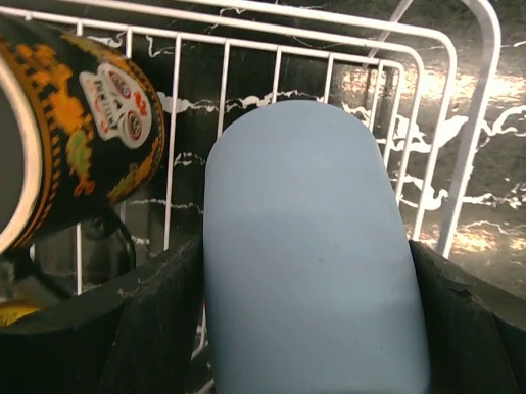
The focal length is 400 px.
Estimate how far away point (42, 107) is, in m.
0.137
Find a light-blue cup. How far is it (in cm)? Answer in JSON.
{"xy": [317, 321], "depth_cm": 9.5}
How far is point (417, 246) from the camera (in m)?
0.136
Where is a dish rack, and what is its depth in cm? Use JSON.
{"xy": [367, 63], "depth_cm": 25.2}
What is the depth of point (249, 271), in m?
0.106
